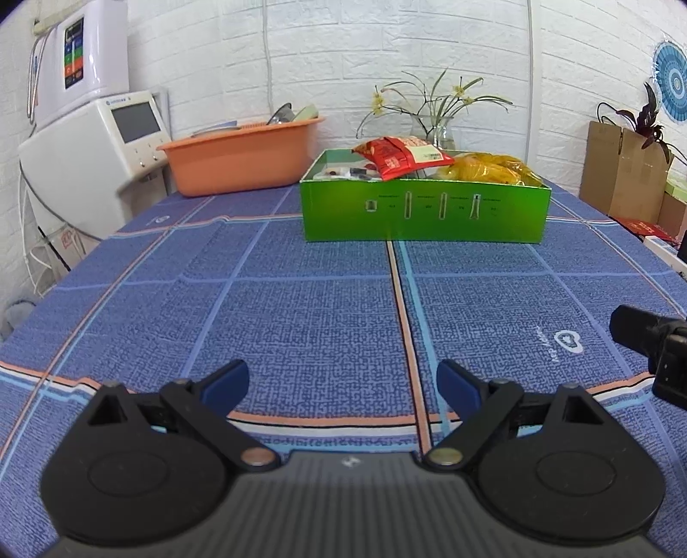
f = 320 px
Prompt: What's the camera depth reading for the green box at pixel (x=426, y=212) in cm?
Response: 31.2

Prompt: Tell me by how much the white appliance at pixel (x=99, y=146) is farther from the camera than the red snack packet at pixel (x=399, y=156). Use cm.
Response: 16.4

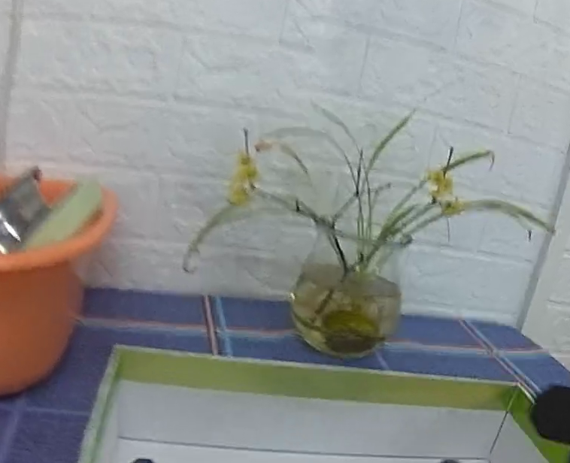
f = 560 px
Prompt: What's the camera depth reading for the surface at (x=307, y=454) in cm?
Response: 34.7

